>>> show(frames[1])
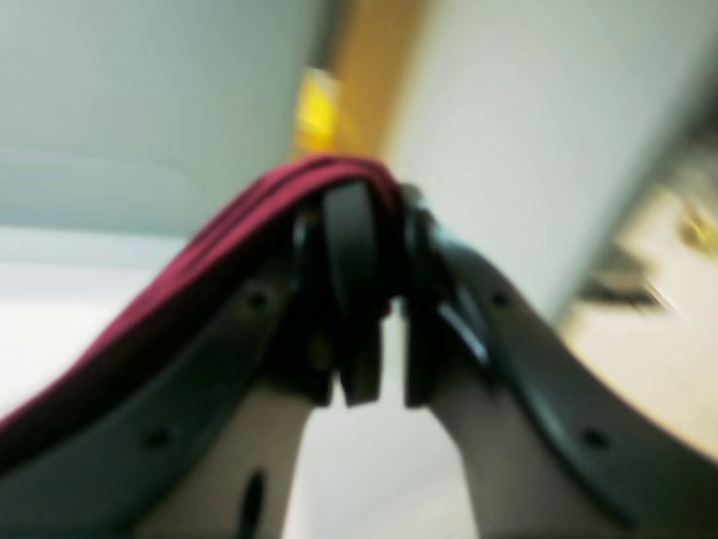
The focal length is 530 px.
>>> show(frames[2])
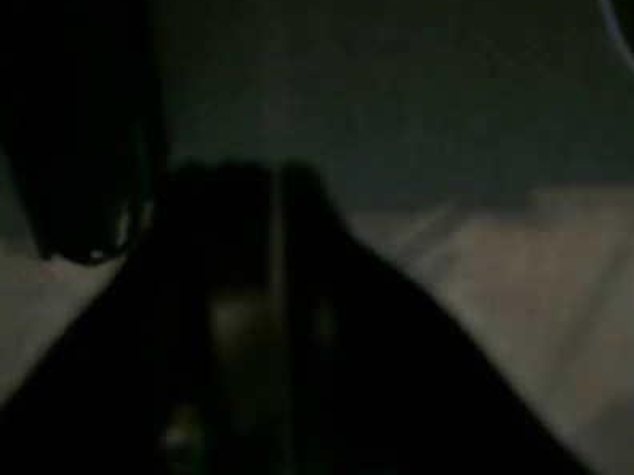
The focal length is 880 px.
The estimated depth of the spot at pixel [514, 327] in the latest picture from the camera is 795 millimetres.
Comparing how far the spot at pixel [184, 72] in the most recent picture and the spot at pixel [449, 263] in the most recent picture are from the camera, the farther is the spot at pixel [449, 263] in the most recent picture.
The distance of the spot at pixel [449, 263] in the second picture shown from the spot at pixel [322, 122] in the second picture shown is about 174 millimetres.
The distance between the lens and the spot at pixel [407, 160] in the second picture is 684 millimetres.
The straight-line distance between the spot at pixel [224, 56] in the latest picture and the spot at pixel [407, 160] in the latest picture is 162 millimetres.
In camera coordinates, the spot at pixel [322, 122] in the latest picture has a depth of 659 millimetres.
